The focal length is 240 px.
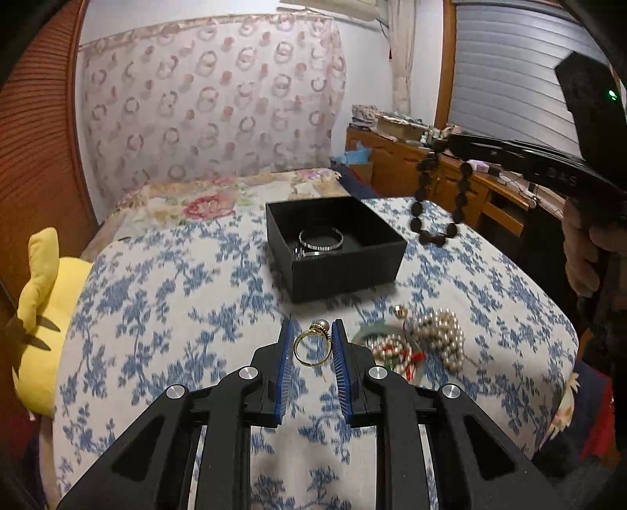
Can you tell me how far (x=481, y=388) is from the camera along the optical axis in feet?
0.544

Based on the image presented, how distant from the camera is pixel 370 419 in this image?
61 mm

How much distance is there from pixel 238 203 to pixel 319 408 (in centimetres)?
105.7

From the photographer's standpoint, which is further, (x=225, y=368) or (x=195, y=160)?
(x=195, y=160)

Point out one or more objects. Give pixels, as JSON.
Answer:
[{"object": "small green light", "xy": [611, 94]}]

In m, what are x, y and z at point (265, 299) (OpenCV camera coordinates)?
(-0.049, 0.034, 0.245)

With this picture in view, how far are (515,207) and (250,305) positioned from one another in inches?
58.25

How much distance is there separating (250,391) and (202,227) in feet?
1.112

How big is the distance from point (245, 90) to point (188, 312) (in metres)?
2.017

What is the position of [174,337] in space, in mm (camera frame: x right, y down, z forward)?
(-132, 67, 195)

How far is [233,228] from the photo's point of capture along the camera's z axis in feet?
1.154

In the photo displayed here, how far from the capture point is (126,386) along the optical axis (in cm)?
14.5

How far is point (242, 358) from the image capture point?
0.189m

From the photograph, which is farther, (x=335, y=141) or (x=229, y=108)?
(x=335, y=141)

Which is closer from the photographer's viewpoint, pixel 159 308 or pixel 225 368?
pixel 225 368

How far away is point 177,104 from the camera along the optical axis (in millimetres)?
1351

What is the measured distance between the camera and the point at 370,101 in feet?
6.455

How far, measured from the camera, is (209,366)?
179 millimetres
